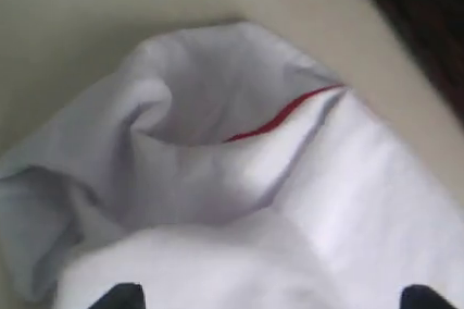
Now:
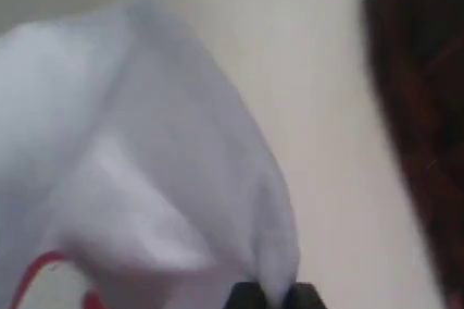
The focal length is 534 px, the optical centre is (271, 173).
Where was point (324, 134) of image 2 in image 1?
out of view
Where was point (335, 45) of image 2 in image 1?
out of view
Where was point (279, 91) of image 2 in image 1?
out of view
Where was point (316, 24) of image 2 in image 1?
out of view
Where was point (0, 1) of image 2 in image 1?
out of view
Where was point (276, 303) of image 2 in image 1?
on the gripper
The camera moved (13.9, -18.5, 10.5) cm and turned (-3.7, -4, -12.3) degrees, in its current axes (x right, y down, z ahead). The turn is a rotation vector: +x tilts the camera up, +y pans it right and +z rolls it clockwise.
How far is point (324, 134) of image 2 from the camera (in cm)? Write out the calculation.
In image 1: out of view, so can't triangulate
Depth by eye ≈ 30.0 cm
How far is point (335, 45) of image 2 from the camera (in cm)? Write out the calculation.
In image 1: out of view, so can't triangulate
Depth by eye ≈ 31.6 cm
